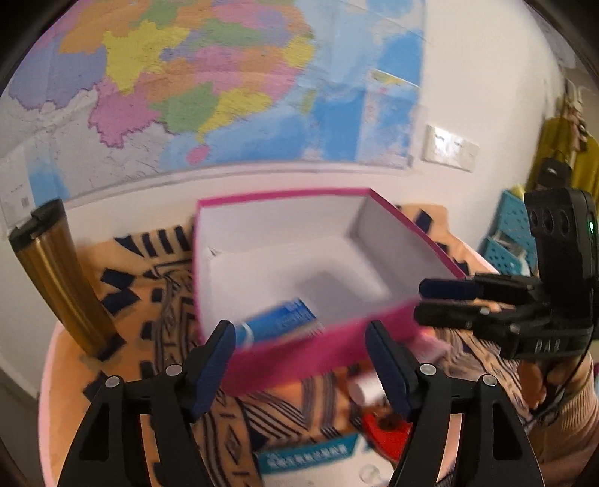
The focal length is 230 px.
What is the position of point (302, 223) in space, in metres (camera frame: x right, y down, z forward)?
(0.003, -0.066, 0.384)

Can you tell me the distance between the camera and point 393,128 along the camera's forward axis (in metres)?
0.360

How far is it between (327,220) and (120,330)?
1.231ft

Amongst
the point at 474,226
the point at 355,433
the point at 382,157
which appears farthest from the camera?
the point at 474,226

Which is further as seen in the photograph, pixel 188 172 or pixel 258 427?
pixel 188 172

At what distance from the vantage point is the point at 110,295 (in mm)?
274

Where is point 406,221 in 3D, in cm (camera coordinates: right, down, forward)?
(15.8, -6.3, 31.6)

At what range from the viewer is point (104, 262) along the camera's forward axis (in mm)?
283

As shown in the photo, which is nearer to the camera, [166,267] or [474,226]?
[166,267]

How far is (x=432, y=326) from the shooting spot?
0.128 meters

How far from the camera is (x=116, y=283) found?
295 millimetres

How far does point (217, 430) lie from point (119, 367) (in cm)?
14.6

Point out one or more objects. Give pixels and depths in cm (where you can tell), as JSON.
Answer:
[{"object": "open box", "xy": [322, 352], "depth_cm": 18.5}, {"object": "blue medicine carton", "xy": [279, 325], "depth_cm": 24.9}, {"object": "gold flask", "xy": [56, 277]}, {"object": "patterned cloth", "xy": [150, 307], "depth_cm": 27.6}]

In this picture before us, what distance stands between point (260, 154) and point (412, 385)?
0.348 meters

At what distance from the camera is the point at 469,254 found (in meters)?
0.455

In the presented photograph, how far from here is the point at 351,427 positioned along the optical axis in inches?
7.32

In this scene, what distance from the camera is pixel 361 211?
1.336 ft

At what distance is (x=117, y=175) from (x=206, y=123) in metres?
0.161
